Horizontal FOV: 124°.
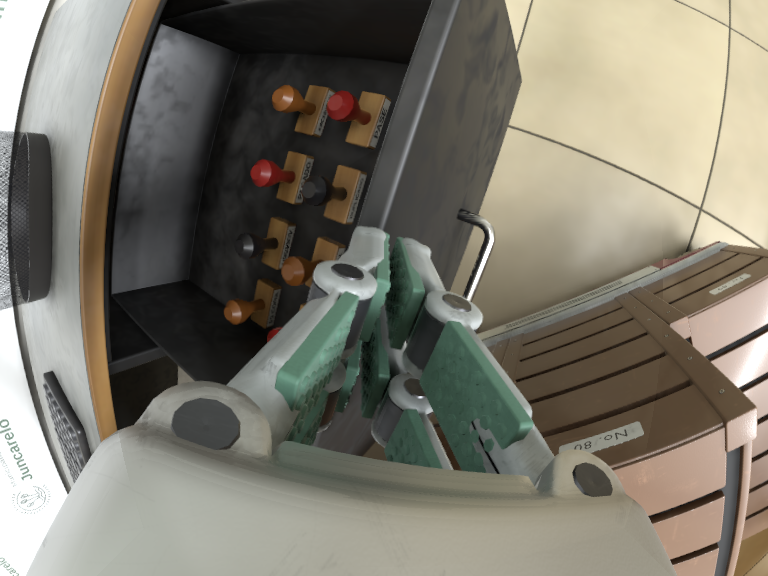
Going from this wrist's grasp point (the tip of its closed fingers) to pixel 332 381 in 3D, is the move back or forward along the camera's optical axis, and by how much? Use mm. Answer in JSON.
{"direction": "back", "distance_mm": 35}

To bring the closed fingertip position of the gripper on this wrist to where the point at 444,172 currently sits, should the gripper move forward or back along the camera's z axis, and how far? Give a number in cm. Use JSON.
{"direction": "forward", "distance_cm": 6.9}

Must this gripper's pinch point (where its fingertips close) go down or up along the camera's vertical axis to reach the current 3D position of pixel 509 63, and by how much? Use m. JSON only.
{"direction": "up", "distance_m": 0.188}

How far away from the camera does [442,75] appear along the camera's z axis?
14.1cm

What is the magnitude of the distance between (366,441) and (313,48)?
440 mm

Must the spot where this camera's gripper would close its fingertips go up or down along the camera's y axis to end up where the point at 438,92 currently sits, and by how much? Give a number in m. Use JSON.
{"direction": "up", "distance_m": 0.098}

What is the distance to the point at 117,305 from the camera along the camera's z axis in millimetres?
406

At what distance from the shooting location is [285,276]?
34.7 centimetres

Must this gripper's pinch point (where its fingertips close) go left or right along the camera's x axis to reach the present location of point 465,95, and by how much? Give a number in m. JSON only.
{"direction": "right", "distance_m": 0.050}

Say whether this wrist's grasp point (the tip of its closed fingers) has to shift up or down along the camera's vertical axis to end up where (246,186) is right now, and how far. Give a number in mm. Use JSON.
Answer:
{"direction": "up", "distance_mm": 149}

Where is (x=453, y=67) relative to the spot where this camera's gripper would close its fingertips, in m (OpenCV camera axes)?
(0.037, -0.115, 0.018)

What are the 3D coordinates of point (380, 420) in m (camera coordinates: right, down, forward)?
(-0.001, 0.041, 0.104)

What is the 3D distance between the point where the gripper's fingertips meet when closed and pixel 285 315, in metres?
0.353

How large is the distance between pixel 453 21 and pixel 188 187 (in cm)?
47.7

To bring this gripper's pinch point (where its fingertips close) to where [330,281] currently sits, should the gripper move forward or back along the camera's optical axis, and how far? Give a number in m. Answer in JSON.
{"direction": "back", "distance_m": 0.049}

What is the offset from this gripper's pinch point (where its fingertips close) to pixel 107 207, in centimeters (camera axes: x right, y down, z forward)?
(-22.6, -7.5, 9.9)

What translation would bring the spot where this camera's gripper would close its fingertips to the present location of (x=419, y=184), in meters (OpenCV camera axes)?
(0.021, -0.060, 0.043)

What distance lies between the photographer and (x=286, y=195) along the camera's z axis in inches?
15.83

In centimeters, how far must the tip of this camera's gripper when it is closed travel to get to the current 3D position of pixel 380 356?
2.1

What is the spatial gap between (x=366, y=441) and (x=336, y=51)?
42.5 centimetres
